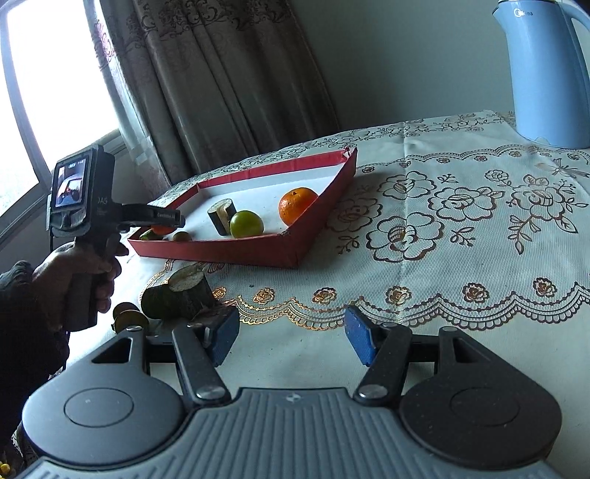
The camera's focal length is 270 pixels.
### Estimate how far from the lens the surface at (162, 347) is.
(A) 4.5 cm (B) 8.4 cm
(B)

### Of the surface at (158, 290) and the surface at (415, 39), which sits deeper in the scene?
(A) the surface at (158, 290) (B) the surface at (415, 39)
(B)

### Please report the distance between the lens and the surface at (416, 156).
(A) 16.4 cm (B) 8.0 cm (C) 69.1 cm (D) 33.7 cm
(D)

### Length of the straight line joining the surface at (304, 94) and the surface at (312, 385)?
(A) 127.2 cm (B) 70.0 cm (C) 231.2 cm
(A)

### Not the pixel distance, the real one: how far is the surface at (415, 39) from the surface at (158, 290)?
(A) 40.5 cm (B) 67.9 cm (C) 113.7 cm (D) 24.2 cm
(C)

